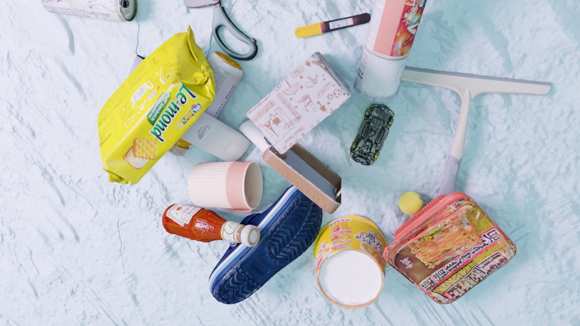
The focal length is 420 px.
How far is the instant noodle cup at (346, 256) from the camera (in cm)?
71.5
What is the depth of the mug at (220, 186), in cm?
73.2
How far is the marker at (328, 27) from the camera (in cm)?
67.3
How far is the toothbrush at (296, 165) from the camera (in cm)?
70.1
